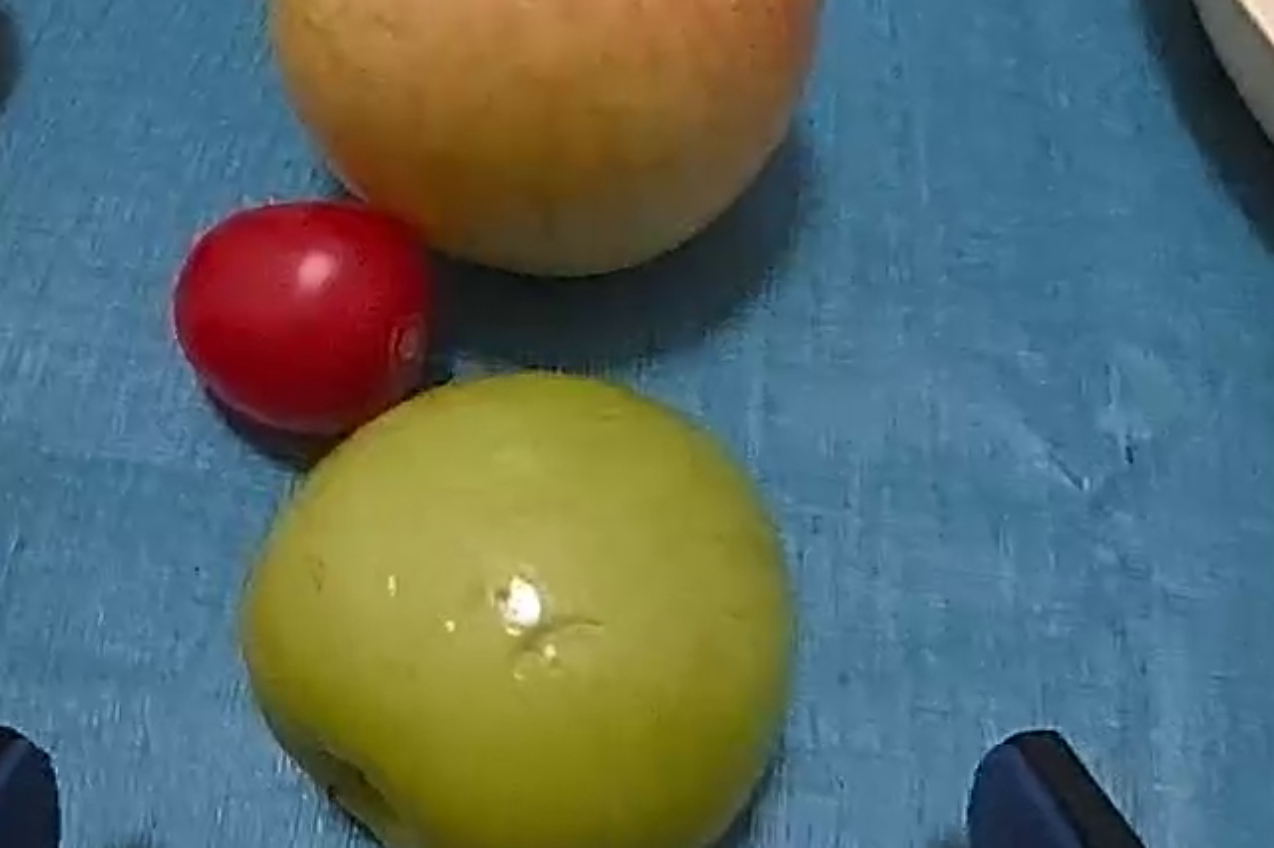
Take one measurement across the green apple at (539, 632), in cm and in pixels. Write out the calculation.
True size ≈ 5.2 cm
Edges: (342, 444), (735, 819)
Size in pixels = √((735 - 342)² + (819 - 444)²) = 543 px
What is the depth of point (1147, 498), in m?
0.16
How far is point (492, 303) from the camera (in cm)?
17.6
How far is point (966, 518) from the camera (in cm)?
15.7
